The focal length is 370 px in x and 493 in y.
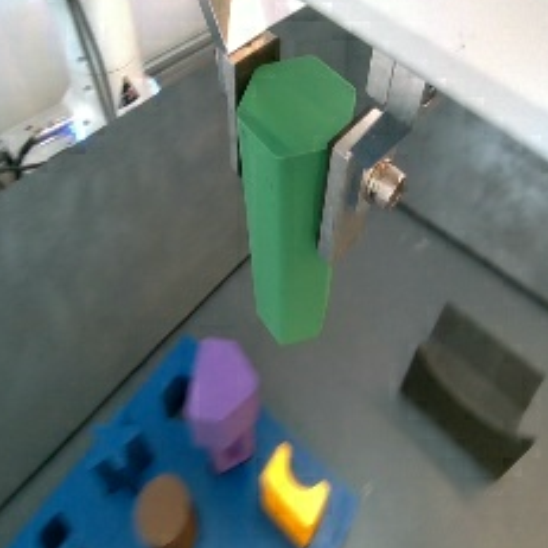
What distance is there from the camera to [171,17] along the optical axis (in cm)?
93.5

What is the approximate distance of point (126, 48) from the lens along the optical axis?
55.1cm

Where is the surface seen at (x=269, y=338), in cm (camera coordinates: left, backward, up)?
(0.6, -49.0, -6.3)

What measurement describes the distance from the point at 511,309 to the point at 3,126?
100.9 centimetres

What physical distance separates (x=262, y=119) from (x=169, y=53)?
91.9 cm

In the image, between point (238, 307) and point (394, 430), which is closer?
point (394, 430)

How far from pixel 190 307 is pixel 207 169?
0.145 metres

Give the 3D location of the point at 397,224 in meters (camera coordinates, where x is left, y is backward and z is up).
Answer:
(-0.199, -0.602, 0.060)

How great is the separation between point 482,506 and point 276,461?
240 mm

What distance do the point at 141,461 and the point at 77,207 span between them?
23.0 centimetres

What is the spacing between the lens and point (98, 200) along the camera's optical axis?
43.7 centimetres

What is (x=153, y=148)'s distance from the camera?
1.563ft

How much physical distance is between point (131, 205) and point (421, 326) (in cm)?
39.6

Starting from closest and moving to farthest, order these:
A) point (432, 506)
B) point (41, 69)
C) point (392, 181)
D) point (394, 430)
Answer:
point (392, 181) → point (432, 506) → point (394, 430) → point (41, 69)

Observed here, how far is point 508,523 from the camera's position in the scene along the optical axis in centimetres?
38.2

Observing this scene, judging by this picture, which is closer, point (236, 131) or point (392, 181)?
point (392, 181)

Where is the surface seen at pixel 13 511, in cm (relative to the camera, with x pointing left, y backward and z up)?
(27.1, -37.9, -18.5)

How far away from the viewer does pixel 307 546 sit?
0.323 metres

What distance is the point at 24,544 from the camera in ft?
1.051

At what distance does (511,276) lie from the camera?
53.6 cm

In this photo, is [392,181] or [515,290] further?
[515,290]

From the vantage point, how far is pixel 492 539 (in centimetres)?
37.4

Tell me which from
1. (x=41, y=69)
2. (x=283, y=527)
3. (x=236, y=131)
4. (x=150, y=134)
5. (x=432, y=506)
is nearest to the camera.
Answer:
(x=236, y=131)
